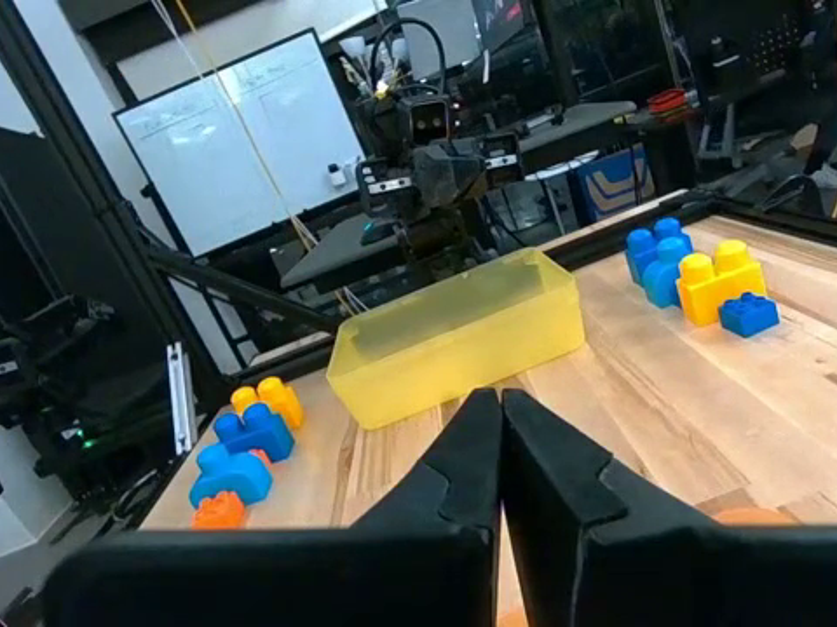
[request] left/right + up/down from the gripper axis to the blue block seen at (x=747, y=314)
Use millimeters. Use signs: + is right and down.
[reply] (227, 102)
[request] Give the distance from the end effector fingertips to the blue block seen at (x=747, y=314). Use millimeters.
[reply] 412
